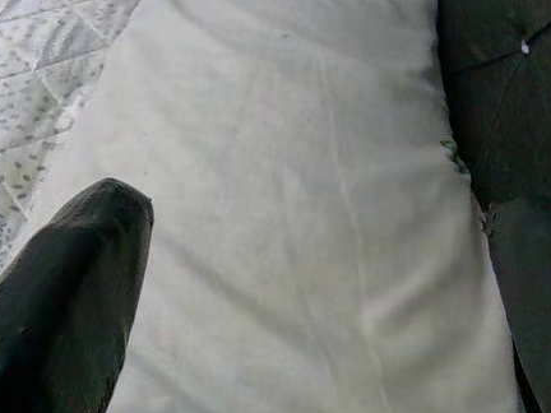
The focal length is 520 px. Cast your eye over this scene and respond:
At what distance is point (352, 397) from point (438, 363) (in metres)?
0.04

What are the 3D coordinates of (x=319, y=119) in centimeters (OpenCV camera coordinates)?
(2.8, -5.6, 33.2)

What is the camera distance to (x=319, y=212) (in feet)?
0.94

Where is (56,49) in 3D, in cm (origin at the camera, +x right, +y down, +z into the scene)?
(-25.0, -18.0, 59.2)

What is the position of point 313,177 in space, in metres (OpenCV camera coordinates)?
(0.022, -0.017, 0.300)

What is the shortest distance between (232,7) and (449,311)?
284 millimetres

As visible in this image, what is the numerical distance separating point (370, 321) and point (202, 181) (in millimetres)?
125

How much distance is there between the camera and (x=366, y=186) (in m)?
0.30

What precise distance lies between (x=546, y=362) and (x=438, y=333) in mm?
176

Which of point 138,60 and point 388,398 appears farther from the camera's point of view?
point 138,60

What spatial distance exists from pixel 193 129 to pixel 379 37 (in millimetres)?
185

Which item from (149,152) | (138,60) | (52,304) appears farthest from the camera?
(138,60)

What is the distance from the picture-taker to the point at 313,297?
0.26 meters

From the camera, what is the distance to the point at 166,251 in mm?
280

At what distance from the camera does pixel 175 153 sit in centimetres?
31.3

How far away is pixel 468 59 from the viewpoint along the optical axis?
473 mm

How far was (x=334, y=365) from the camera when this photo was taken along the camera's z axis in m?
0.24

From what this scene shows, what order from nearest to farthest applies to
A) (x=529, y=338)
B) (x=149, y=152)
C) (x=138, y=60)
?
1. (x=529, y=338)
2. (x=149, y=152)
3. (x=138, y=60)

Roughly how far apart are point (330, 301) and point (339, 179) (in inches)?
3.08

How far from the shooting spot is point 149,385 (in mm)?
247

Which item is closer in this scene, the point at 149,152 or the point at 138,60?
the point at 149,152

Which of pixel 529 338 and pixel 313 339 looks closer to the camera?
pixel 529 338

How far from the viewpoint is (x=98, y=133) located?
0.34 metres
